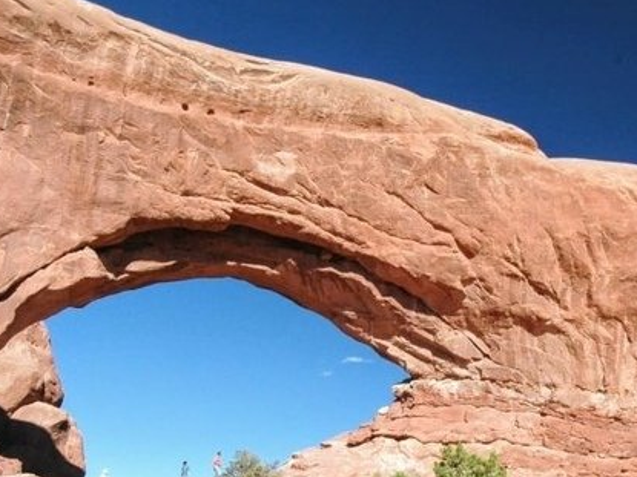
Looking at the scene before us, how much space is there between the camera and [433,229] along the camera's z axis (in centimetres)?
1844

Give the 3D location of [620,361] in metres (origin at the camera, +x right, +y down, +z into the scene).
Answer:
(7.51, 3.04, 17.89)

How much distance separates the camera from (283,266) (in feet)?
62.5

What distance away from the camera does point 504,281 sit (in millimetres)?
18366

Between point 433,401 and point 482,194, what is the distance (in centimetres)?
529

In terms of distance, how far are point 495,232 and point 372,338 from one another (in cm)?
426

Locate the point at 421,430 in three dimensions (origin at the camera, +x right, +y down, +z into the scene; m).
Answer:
(2.53, 4.67, 17.75)

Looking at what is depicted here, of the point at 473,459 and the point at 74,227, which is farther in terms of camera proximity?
the point at 74,227

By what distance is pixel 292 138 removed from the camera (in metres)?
18.2

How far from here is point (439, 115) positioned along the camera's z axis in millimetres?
19108

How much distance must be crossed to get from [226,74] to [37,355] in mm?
19360

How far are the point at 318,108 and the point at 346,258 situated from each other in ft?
12.2

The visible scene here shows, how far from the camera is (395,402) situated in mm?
18868

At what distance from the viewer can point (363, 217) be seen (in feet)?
60.1

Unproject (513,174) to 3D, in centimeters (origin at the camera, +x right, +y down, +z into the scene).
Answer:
(487, -156, 1854)

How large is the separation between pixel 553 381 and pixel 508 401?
1219 mm

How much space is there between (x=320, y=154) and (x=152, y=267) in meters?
4.78

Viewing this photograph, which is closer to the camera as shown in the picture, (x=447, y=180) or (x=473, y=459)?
(x=473, y=459)

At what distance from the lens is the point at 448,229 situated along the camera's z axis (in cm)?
1844

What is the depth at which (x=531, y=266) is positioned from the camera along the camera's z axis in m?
18.2
